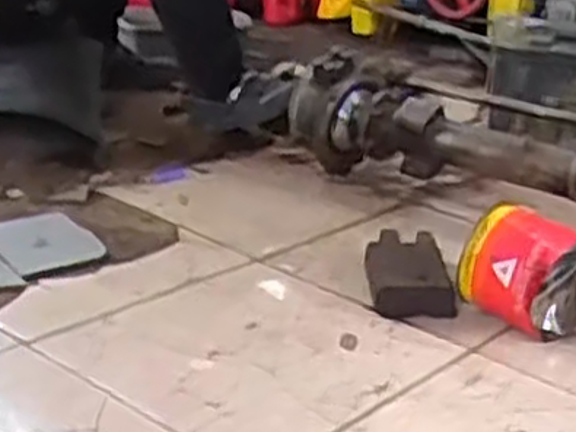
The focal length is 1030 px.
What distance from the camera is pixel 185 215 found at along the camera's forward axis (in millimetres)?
1744

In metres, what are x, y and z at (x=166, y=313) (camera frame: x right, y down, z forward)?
(-0.162, 0.132, 1.411)

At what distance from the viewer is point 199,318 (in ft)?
4.617

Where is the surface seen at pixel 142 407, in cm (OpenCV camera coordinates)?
(-16.6, 22.2, 119.9)

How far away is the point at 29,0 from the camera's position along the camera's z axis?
1.860m

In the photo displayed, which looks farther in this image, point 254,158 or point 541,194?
point 254,158

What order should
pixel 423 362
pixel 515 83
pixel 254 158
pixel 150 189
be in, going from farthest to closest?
pixel 515 83, pixel 254 158, pixel 150 189, pixel 423 362

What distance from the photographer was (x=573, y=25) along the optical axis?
2.318 m

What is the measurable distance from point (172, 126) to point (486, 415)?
1.206m

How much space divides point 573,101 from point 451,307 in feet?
3.004

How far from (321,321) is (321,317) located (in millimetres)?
20

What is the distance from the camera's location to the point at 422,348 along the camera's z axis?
4.413 feet

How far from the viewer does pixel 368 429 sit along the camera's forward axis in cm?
115.7

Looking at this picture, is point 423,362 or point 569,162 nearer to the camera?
point 423,362

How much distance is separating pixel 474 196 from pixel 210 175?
0.480 meters

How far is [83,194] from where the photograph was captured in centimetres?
180.4

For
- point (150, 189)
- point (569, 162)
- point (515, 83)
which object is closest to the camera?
point (569, 162)

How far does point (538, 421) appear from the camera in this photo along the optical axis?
46.39 inches

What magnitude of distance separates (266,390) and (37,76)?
0.951 meters

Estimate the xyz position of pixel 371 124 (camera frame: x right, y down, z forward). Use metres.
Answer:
(0.147, -0.159, 1.797)

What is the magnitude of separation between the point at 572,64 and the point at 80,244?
1164mm

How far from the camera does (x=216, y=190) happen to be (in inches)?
71.16
